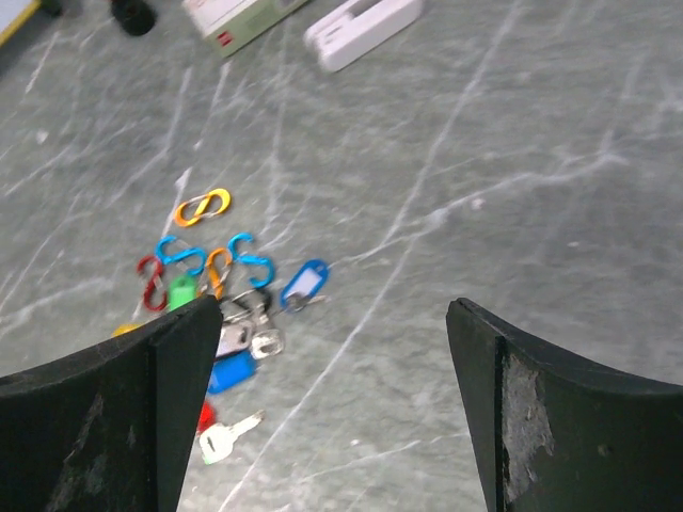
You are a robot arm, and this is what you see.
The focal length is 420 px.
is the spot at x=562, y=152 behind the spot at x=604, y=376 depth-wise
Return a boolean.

true

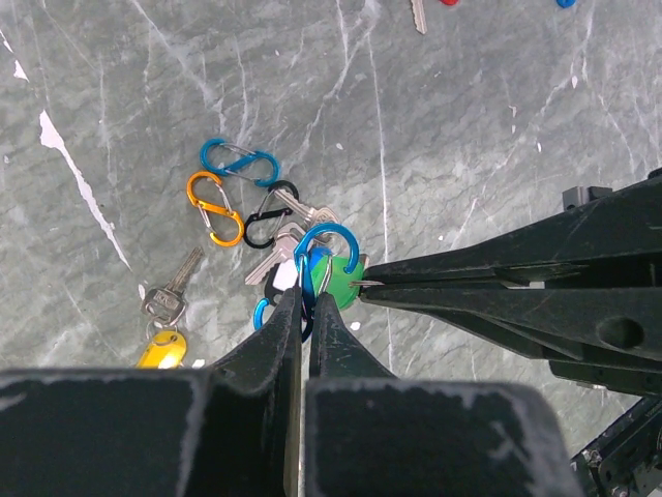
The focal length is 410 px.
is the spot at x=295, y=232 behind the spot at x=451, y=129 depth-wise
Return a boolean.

false

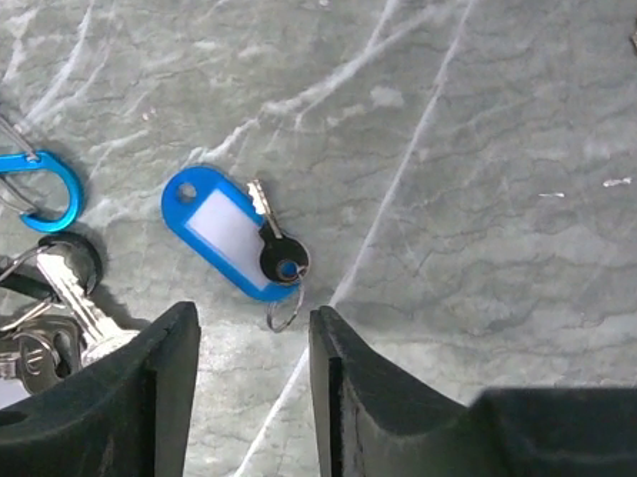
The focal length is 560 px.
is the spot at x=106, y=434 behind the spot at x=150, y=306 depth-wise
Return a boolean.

false

